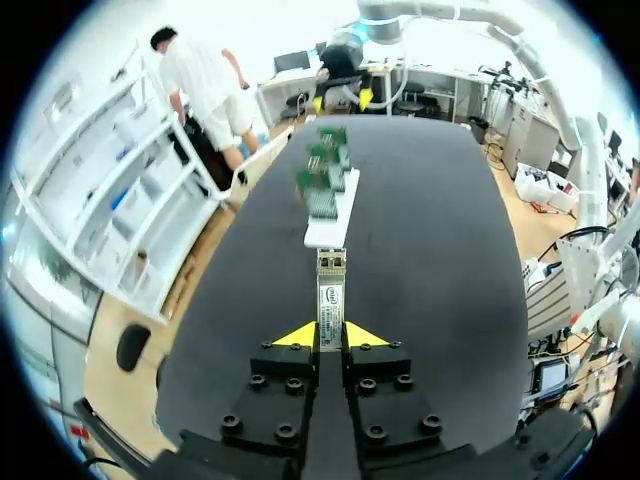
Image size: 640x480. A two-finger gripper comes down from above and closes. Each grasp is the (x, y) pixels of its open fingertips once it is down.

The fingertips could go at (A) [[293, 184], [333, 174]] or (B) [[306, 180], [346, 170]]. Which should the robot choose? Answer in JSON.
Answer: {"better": "A", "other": "finger_hits_object"}

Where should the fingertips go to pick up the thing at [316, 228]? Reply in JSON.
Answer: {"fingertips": [[293, 179], [339, 180]]}

